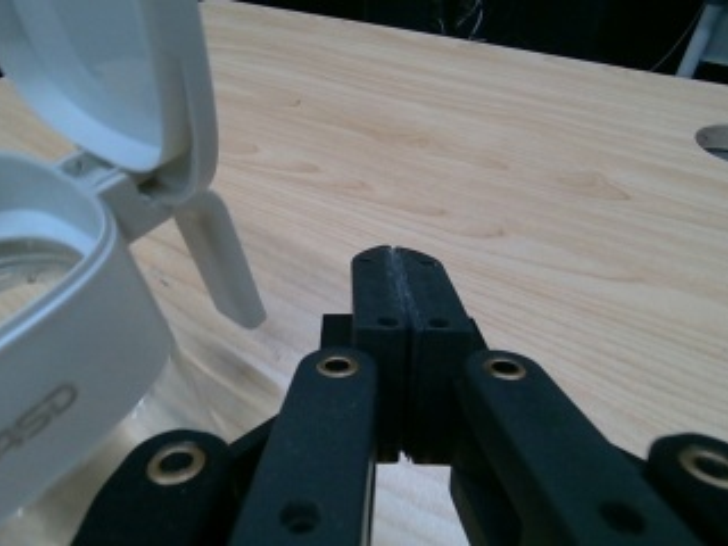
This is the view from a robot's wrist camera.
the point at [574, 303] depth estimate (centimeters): 21.7
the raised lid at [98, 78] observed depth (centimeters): 12.0
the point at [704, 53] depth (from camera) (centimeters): 131.6
